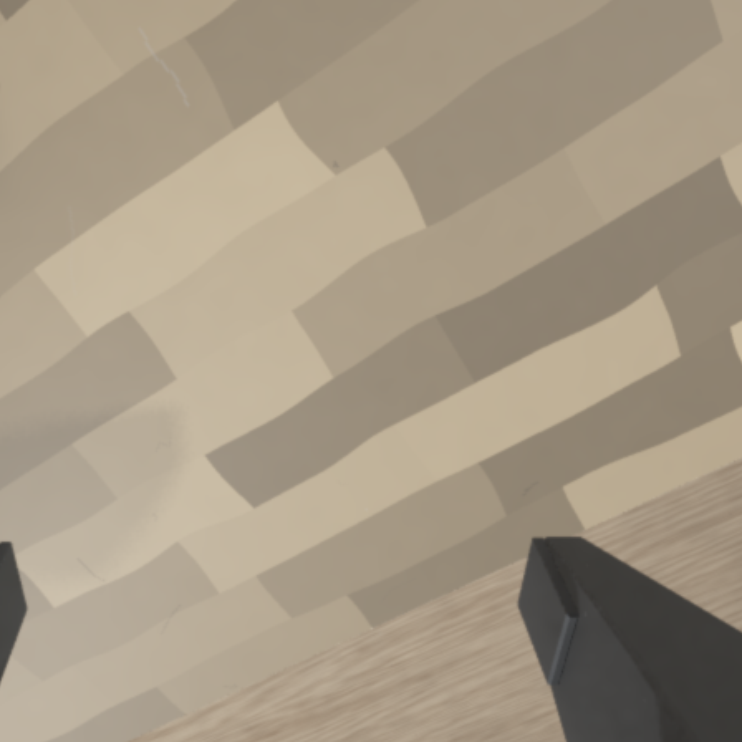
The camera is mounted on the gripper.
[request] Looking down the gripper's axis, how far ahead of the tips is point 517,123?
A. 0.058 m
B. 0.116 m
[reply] B
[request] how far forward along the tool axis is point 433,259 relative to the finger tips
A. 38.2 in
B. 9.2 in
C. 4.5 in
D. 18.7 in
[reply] C
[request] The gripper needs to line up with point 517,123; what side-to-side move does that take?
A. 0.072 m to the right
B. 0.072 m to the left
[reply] A
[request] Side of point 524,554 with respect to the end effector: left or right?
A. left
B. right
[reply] B
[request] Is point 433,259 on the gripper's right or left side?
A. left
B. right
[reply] B
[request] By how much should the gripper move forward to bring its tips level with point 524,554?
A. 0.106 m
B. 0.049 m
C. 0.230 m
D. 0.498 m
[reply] A
